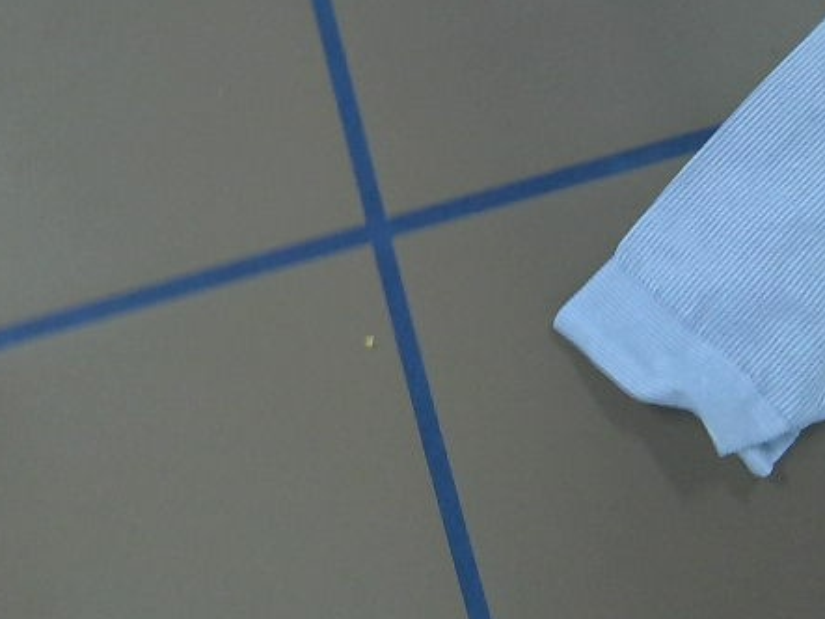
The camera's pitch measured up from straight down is 7 degrees.
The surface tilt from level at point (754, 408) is 26 degrees.
